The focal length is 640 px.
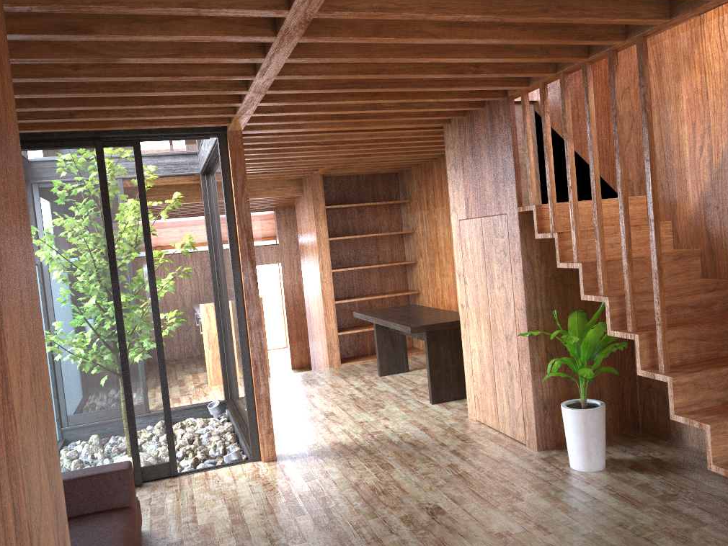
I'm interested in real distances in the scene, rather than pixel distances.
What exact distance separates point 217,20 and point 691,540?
2980mm

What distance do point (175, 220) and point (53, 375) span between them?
5675 mm

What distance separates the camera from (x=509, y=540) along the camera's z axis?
118 inches

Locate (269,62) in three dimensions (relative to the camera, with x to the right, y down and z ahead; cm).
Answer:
(-42, -93, 282)

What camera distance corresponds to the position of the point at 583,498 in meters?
3.37

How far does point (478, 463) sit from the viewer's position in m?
4.03

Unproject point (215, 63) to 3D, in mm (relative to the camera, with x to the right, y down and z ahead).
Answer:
(-686, -974, 2980)

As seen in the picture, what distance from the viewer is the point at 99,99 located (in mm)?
3350

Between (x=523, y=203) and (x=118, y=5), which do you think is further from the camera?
(x=523, y=203)

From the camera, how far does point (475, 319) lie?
4782mm

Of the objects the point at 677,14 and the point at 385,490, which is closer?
the point at 677,14

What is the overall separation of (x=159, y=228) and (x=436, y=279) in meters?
4.40

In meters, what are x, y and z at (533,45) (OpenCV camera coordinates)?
(0.84, -1.13, 3.17)

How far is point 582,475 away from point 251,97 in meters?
2.84

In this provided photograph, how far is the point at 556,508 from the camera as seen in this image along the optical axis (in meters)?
3.28

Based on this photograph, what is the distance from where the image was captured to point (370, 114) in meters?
4.38

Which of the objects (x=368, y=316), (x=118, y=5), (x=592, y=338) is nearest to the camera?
(x=118, y=5)

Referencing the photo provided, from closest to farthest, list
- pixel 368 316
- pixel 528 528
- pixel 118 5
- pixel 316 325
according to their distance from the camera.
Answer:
1. pixel 118 5
2. pixel 528 528
3. pixel 368 316
4. pixel 316 325

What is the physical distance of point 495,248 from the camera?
4377mm

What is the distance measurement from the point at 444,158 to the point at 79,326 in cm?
418

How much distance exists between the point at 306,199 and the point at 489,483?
4.81 metres

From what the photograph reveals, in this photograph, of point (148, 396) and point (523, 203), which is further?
point (523, 203)

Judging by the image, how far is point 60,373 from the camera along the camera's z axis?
13.4ft
